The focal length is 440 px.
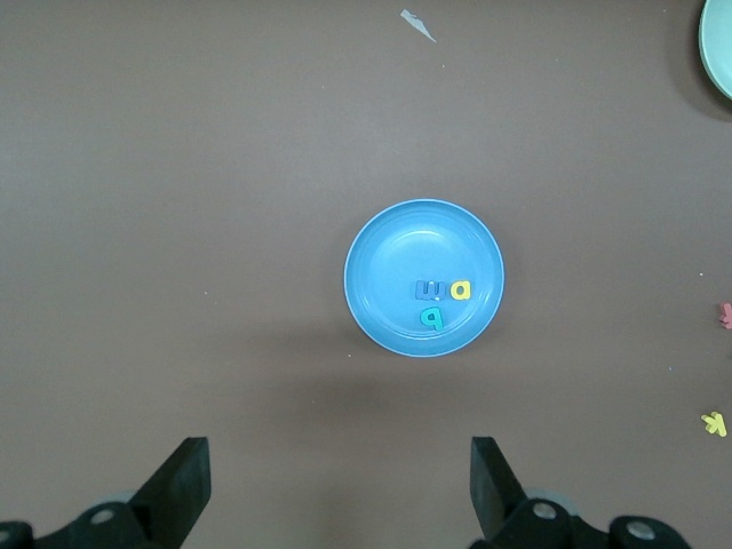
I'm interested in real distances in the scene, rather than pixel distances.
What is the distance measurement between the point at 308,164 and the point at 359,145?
2.71 inches

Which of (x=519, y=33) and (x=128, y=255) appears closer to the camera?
(x=519, y=33)

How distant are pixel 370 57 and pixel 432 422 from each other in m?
0.476

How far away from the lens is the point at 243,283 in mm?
579

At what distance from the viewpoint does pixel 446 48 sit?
0.539m

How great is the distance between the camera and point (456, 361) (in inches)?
23.04

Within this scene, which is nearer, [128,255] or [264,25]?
[264,25]

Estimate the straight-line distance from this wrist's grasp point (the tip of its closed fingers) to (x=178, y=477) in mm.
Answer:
59

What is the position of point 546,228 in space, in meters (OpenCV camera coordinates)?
(0.225, -0.065, 0.562)

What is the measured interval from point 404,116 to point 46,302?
53.2 cm

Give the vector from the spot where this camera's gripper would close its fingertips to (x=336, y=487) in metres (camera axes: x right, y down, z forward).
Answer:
(-0.035, 0.225, 0.445)

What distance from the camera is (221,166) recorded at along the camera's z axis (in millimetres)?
562

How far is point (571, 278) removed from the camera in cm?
56.9

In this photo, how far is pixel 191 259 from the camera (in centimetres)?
57.7

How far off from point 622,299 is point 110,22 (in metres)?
0.735

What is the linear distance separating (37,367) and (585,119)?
789mm

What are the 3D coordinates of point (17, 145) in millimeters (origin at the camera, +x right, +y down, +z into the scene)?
(-452, -172, 565)

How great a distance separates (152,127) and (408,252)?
0.361m

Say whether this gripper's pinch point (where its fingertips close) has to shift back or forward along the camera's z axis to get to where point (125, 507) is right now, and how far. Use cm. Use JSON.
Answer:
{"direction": "back", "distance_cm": 5.8}

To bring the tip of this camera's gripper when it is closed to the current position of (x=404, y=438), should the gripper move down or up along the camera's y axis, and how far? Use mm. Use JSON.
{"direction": "down", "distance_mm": 153}

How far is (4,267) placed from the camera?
0.584 metres

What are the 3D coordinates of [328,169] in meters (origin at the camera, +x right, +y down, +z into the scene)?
(-0.051, -0.138, 0.559)

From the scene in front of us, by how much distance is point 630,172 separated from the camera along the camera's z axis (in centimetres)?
55.1

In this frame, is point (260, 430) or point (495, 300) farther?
point (260, 430)

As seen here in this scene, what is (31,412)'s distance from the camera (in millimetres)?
606
